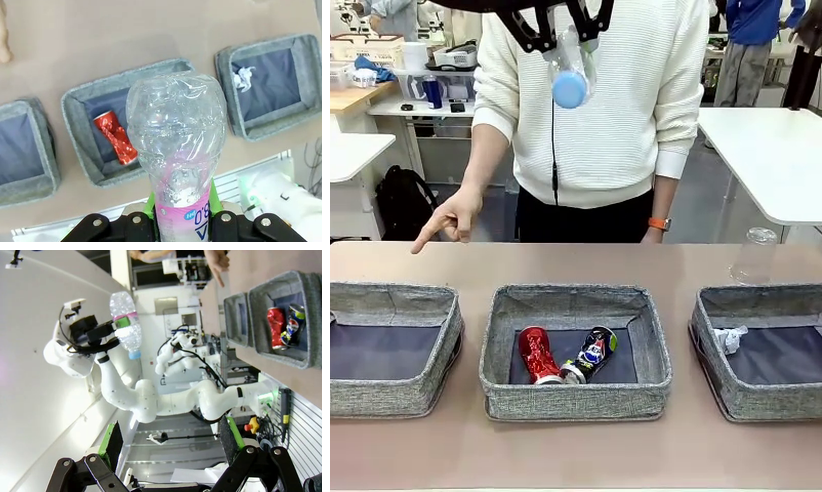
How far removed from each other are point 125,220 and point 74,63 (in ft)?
1.681

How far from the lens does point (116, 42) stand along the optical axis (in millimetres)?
564

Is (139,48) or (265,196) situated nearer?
(139,48)

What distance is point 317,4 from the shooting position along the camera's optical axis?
1.598m

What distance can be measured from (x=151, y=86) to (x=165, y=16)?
20.65 inches

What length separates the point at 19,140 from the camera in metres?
0.555

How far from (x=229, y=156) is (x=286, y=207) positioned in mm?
250

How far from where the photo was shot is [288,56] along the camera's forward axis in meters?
0.635

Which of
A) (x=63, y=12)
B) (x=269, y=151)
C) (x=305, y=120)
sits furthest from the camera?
(x=269, y=151)

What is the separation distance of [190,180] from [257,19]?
0.639 m

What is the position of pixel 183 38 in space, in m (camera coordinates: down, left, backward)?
(-0.198, -0.053, -0.588)

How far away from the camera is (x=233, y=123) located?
2.015ft

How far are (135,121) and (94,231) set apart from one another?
4.9 centimetres

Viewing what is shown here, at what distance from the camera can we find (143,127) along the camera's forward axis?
0.327ft

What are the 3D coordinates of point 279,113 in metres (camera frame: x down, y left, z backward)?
(-0.023, -0.329, -0.655)

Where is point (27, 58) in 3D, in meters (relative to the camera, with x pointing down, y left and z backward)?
(-0.146, 0.315, -0.532)

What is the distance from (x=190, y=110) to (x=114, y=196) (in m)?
0.576

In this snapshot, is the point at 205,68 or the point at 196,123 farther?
the point at 205,68

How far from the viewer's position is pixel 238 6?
23.47 inches

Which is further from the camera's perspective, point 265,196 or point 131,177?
point 265,196

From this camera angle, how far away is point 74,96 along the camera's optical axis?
21.69 inches

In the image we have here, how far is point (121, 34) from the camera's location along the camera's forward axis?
563 millimetres

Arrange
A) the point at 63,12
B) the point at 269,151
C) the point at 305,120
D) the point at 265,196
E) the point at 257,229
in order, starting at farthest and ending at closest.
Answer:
the point at 265,196, the point at 269,151, the point at 305,120, the point at 63,12, the point at 257,229
